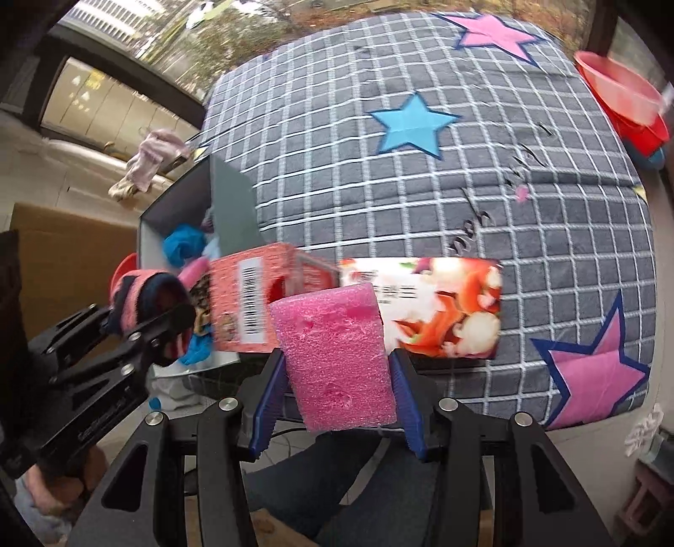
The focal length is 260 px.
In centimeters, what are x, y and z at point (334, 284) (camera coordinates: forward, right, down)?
(24.8, -0.5, -0.3)

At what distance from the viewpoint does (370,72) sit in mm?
320

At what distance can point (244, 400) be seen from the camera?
7.8 cm

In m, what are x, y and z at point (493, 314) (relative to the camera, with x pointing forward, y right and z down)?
(0.195, 0.133, 0.024)

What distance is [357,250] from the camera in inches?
12.22

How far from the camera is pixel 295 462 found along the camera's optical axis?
37.7cm

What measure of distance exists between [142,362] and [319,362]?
0.304ft

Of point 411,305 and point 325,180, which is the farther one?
point 325,180

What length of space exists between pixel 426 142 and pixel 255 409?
34.3 cm

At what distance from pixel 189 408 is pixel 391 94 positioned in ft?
4.58

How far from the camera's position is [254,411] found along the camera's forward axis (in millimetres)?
72

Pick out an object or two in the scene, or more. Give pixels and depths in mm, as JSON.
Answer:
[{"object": "pink foam sponge block", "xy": [337, 358], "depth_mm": 111}]

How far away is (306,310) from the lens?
4.36 inches

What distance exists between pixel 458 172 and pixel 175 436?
0.34 metres

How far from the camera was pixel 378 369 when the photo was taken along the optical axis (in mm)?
110

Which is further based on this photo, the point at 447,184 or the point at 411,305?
the point at 447,184

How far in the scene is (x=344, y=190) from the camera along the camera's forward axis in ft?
1.06

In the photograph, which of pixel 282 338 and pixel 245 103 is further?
pixel 245 103
